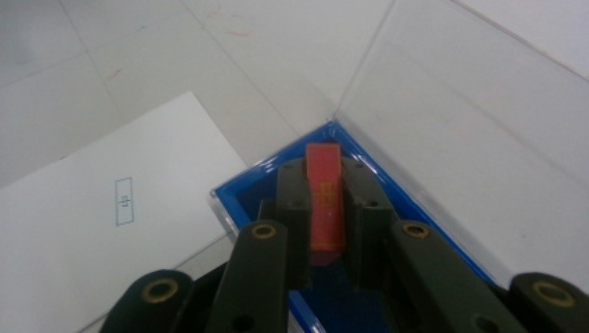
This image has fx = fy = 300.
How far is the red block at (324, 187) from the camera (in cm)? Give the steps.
Real size: about 3.9 cm
Edge pixels: (322, 144), (329, 264)
Size in the image = sqrt((329 - 322)^2 + (264 - 144)^2) = 120 px
Depth = focal length * real size / size in the image = 300 * 3.9 / 120 = 9.8 cm
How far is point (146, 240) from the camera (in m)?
0.166
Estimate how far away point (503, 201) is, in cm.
17.1
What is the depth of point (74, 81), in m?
0.230
